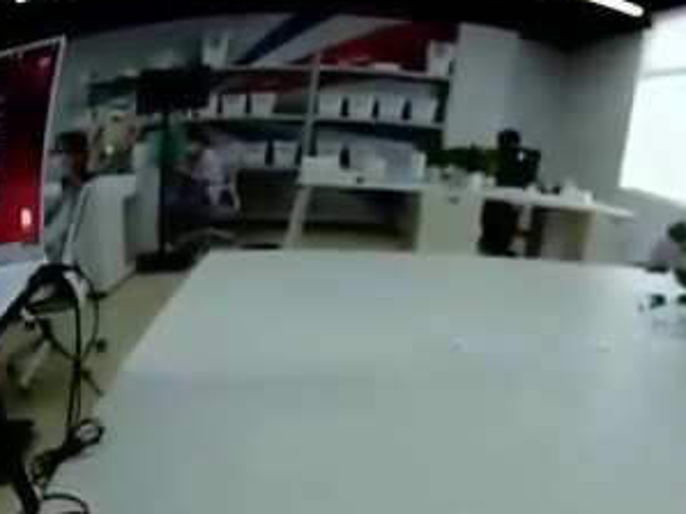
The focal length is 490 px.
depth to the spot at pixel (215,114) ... 18.1 ft
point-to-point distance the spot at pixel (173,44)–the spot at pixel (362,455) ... 20.0 ft
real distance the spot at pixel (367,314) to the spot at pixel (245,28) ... 18.2 ft
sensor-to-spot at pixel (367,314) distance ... 2.8 ft
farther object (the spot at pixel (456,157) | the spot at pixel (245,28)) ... The spot at pixel (245,28)
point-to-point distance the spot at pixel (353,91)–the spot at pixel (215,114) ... 5.3 ft
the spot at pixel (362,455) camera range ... 1.5 ft
